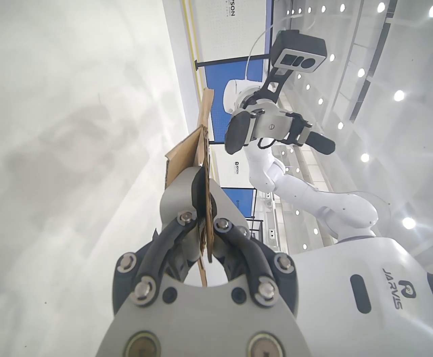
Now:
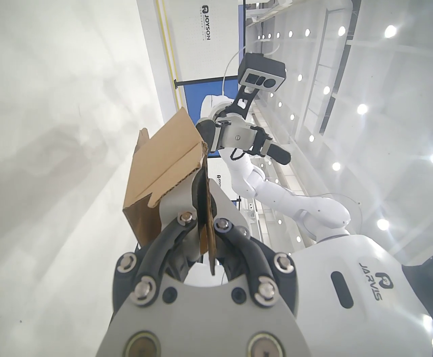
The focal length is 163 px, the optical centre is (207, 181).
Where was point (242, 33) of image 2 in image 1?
[270, 7]
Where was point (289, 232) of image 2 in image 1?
[306, 223]
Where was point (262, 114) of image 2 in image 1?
[287, 97]
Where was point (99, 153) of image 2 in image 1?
[120, 140]
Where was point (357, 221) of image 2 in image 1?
[383, 219]
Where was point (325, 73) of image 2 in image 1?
[360, 54]
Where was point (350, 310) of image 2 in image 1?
[367, 315]
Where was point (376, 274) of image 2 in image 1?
[399, 282]
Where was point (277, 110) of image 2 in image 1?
[304, 93]
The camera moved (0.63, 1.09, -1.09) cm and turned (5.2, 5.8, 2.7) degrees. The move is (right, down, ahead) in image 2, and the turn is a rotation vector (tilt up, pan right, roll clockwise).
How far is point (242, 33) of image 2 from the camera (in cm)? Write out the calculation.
In image 1: (270, 7)
Lens distortion: too large to triangulate
Estimated depth ≈ 217.7 cm
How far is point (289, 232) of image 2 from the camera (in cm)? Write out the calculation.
In image 1: (306, 223)
Lens distortion: small
Corrected for the turn = (306, 223) rotated by (-5.2, -5.8, -2.7) degrees = (289, 232)
Shift in x = 289 − 289 = 0 px, too small to triangulate
Estimated depth ≈ 496.0 cm
